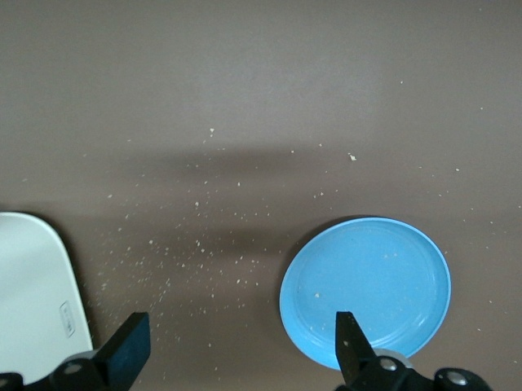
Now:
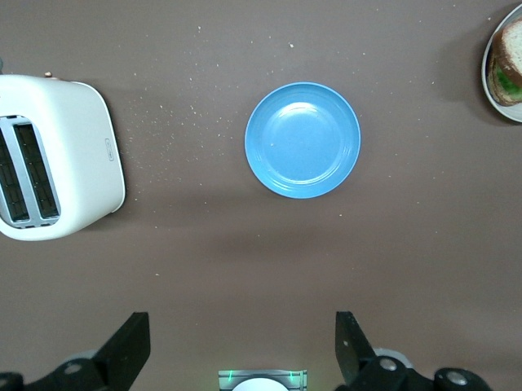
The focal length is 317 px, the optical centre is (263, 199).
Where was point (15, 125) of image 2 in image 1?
out of view
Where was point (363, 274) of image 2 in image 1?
out of view
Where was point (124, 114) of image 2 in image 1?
[93, 252]
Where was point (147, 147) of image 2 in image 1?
[129, 296]
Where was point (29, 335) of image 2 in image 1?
out of view
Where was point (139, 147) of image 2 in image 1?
[117, 298]
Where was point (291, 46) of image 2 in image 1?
[352, 158]
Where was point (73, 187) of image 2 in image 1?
out of view
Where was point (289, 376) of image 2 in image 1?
out of view
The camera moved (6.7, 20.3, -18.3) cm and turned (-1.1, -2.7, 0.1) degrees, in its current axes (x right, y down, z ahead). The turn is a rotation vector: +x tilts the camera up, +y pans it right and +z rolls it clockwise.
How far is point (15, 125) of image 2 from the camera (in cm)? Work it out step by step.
Match in image 1: out of view, so can't triangulate
Depth ≈ 40.5 cm
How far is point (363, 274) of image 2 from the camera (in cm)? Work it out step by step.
Match in image 1: out of view, so can't triangulate
Depth ≈ 63.1 cm
